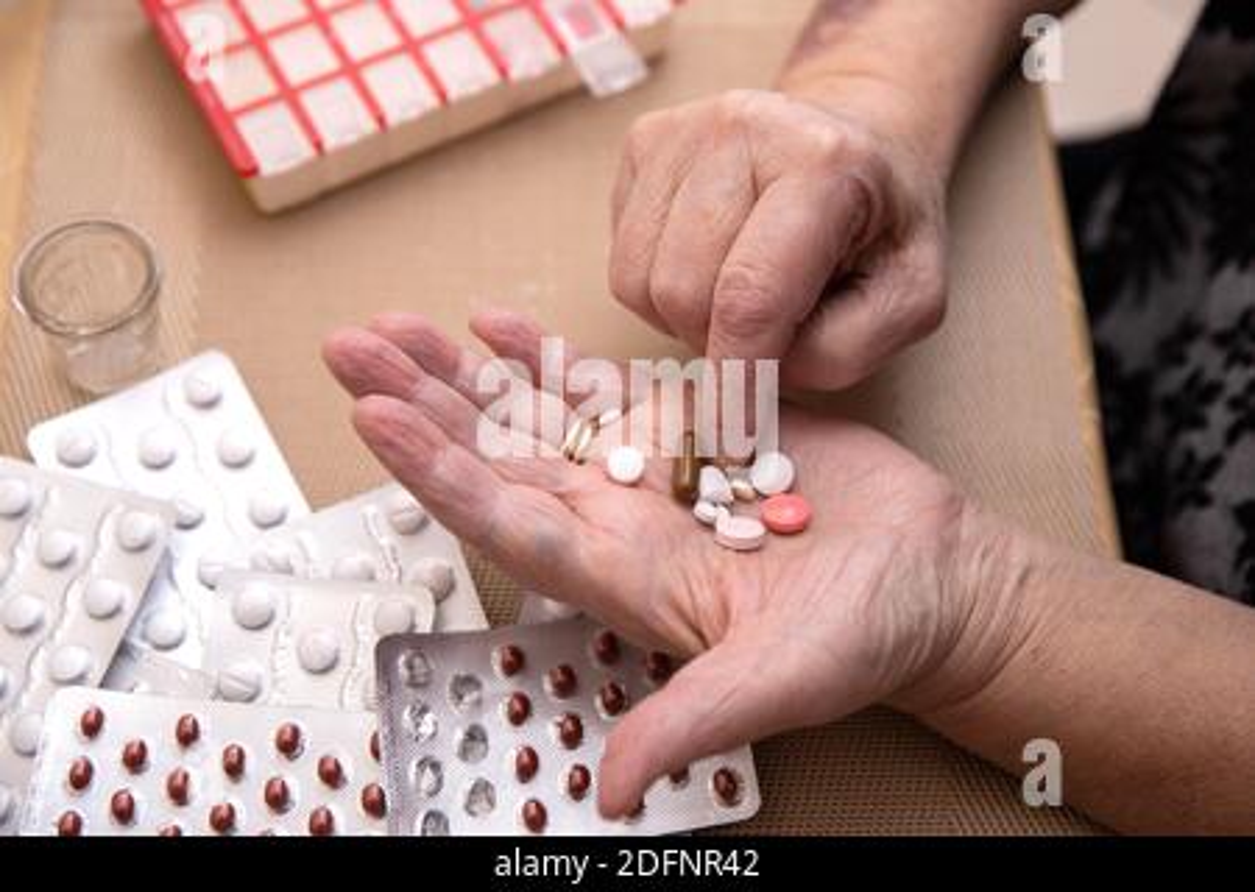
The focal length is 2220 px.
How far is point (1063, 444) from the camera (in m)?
0.593
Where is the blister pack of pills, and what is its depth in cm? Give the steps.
Pixel: (531, 737)
Opposite edges: (380, 709), (757, 779)
Apparent span = √((757 - 380)² + (779 - 709)²) = 383 px
True span ≈ 9.1 cm
Distance = focal length × true span / apparent span = 2220 × 9.1 / 383 = 52.7 cm
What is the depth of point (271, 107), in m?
0.606
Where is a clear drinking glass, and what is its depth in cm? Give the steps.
Pixel: (93, 299)
Opposite edges: (65, 224), (126, 383)
Apparent span = √((126 - 65)² + (383 - 224)²) = 170 px
True span ≈ 4.6 cm
Distance = focal length × true span / apparent span = 2220 × 4.6 / 170 = 60.1 cm
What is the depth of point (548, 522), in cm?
51.5
